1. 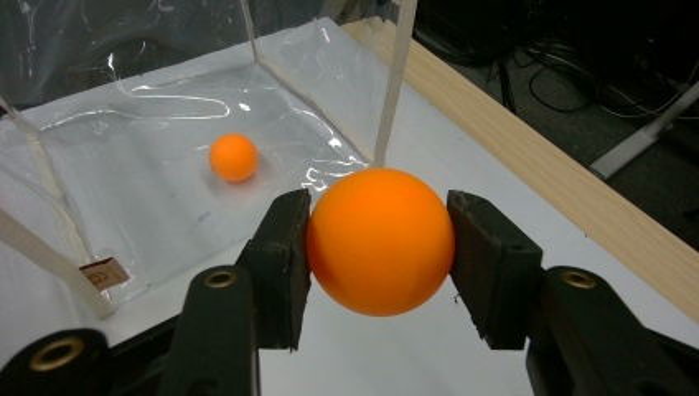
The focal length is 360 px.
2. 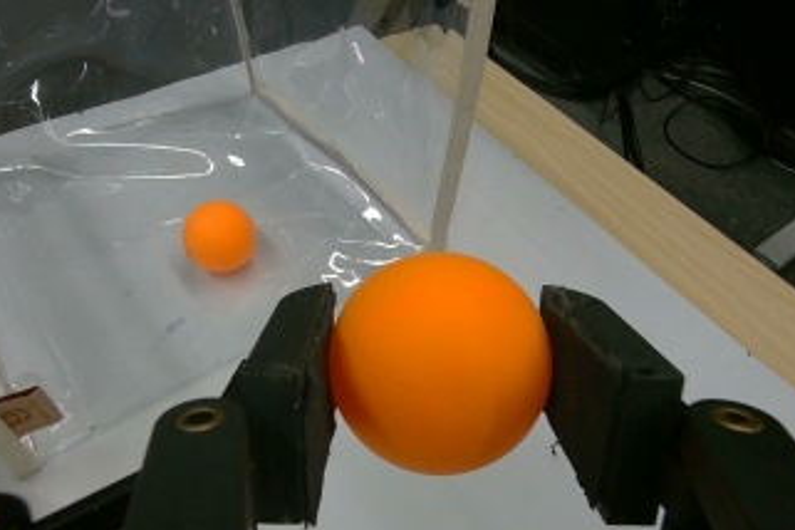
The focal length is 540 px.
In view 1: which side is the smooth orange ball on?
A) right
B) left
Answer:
B) left
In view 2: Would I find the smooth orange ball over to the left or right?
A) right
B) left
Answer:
B) left
